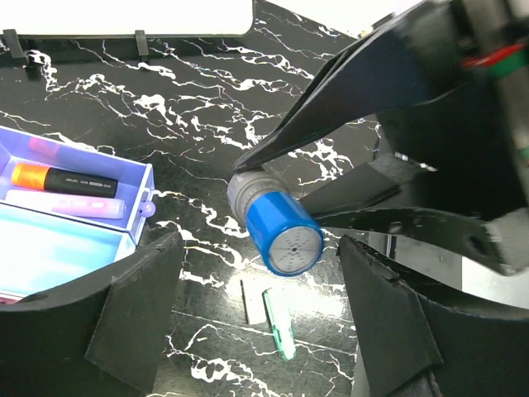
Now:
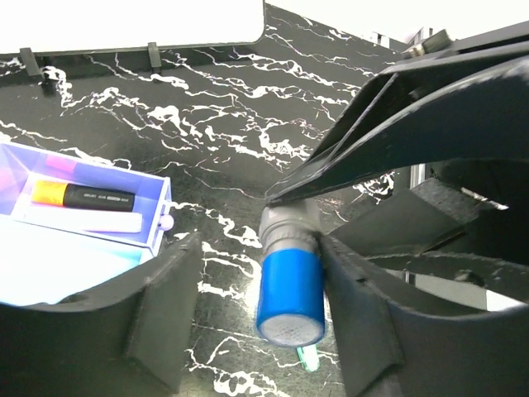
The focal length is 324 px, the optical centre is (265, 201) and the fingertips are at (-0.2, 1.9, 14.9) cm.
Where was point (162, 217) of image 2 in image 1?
[143, 203]
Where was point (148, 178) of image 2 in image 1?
[131, 164]
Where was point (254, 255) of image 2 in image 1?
[235, 245]
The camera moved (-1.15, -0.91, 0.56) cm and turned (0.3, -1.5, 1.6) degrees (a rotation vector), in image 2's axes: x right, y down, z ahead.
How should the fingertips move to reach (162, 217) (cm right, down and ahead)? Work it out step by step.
In image 1: (143, 203)
Lens distortion: small
With the camera's turn undone = (143, 203) rotated by (-0.3, 1.5, -1.6) degrees = (153, 208)
Parallax in x = 153 - 162 = -9 px, too small to triangulate
Depth ~ 35.0 cm
Right of the camera = (x - centre x) * depth / focal length = (162 - 265) * 35.0 / 324 = -11.1 cm
Down from the camera = (y - centre y) * depth / focal length = (217 - 201) * 35.0 / 324 = 1.7 cm
Offset = (right, down, depth) - fingertips = (-11.1, 1.7, 35.0) - (-0.2, 1.9, 14.9) = (-10.9, -0.2, 20.1) cm
Between the fingers? no
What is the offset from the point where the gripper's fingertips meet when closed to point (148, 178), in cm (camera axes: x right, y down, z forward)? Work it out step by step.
In image 1: (131, 164)
Lens distortion: small
With the camera's turn undone = (131, 164) rotated by (-0.3, 1.5, -1.6) degrees = (140, 170)
Parallax in x = 140 - 148 = -8 px, too small to triangulate
Depth ~ 34.1 cm
Right of the camera = (x - centre x) * depth / focal length = (148 - 265) * 34.1 / 324 = -12.3 cm
Down from the camera = (y - centre y) * depth / focal length = (178 - 201) * 34.1 / 324 = -2.4 cm
Offset = (right, down, depth) - fingertips = (-12.3, -2.4, 34.1) - (-0.2, 1.9, 14.9) = (-12.1, -4.3, 19.2) cm
Between the fingers? no
